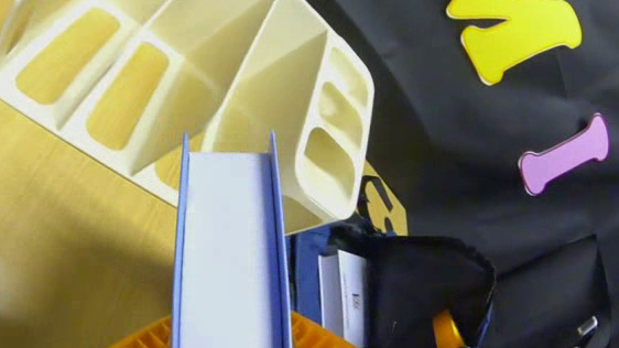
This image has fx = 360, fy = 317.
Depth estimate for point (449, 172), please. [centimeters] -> About 83.2 cm
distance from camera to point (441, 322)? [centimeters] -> About 39.0 cm
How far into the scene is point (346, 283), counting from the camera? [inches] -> About 18.2 in
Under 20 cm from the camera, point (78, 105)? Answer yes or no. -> No
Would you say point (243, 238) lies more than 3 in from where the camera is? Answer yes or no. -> Yes
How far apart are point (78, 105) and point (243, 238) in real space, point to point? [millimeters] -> About 238 mm
